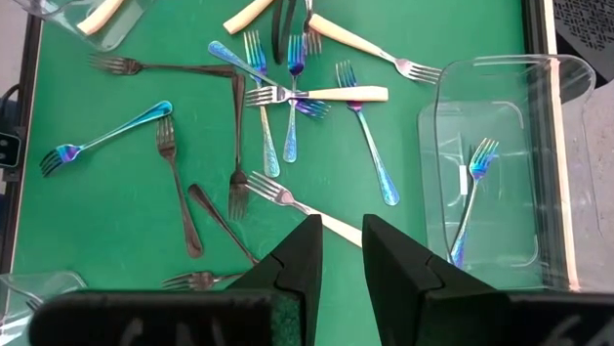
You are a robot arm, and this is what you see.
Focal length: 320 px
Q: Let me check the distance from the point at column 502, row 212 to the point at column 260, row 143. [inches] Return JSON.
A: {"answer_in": 13.6}
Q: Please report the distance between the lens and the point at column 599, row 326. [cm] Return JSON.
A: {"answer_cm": 3.5}
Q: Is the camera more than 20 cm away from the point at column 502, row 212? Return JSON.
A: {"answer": true}
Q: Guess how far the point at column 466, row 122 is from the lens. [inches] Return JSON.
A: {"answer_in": 17.4}
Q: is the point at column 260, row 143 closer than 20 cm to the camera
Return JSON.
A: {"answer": false}
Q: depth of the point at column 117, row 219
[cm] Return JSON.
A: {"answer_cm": 44.0}
